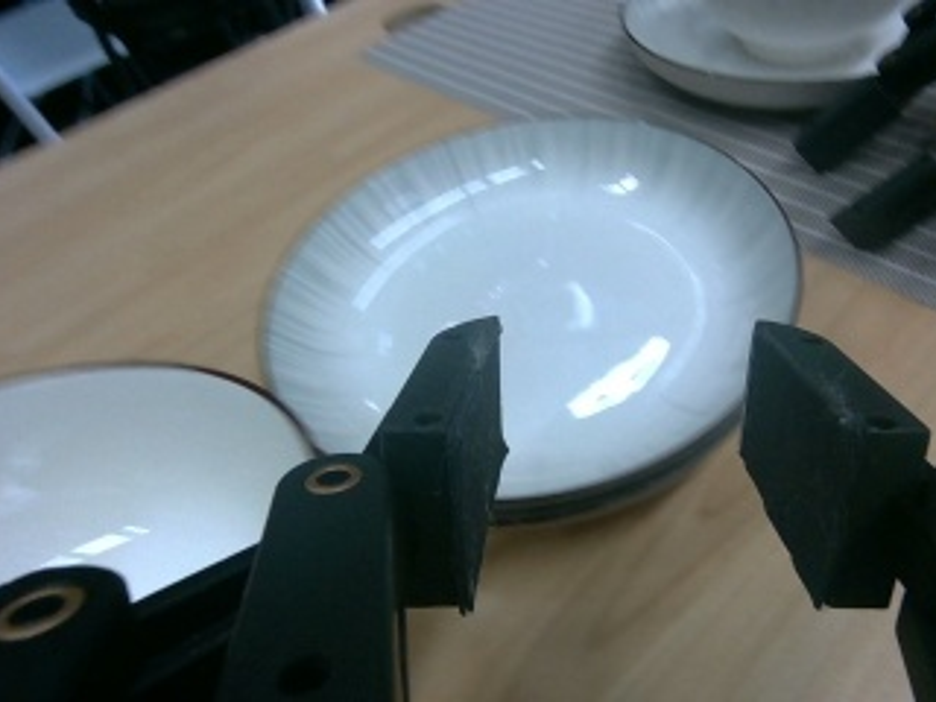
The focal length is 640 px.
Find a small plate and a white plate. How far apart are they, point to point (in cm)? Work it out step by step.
Small plate: at (674, 39), depth ~ 36.1 cm
White plate: at (592, 229), depth ~ 26.4 cm
Offset across the image ~ 13.7 cm
Depth offset = 36.1 - 26.4 = 9.7 cm
Total distance = sqrt(offset across the image**2 + depth offset**2) = sqrt(13.7**2 + 9.7**2) = 16.8 cm
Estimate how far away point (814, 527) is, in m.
0.08
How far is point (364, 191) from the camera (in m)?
0.26
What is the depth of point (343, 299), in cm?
24.1
